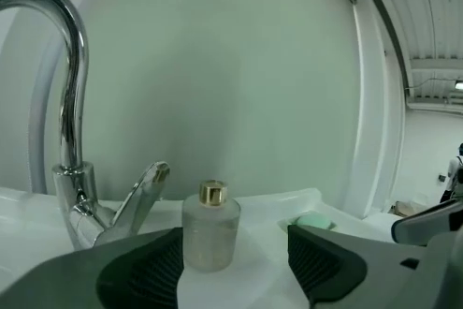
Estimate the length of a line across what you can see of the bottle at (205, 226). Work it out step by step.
Real size ≈ 6.1 cm
Opposite edges: (182, 226), (238, 226)
Size in the image = 238 - 182 = 56 px
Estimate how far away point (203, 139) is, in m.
0.358
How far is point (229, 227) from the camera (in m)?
0.144
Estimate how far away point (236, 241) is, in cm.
20.9
